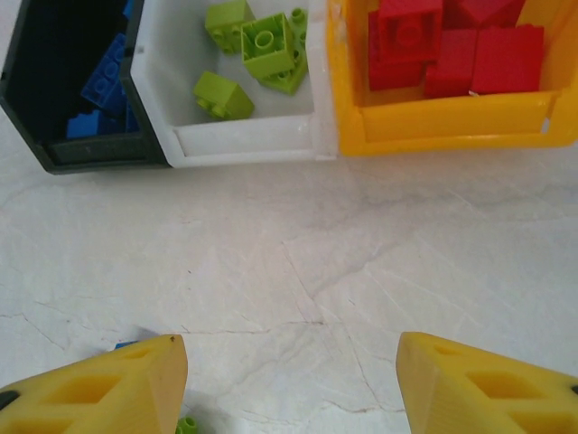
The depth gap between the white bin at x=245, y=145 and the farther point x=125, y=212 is 6.6 centimetres.
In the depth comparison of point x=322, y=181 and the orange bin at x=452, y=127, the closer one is the orange bin at x=452, y=127.
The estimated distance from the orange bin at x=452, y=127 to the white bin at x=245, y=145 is 12.0 centimetres.
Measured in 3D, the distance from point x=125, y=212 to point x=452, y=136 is 24.7 centimetres.
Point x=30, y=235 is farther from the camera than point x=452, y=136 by 13.6 centimetres.
